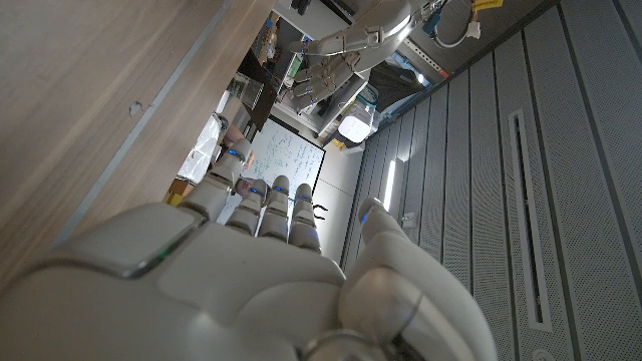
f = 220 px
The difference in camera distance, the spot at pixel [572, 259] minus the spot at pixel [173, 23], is 0.8 meters.
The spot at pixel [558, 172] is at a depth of 1.2 meters.
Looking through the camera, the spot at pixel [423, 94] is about 2.5 meters away.
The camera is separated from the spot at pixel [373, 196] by 2.6 meters.
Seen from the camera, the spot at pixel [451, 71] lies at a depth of 2.2 meters.
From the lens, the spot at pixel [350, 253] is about 2.5 meters away.
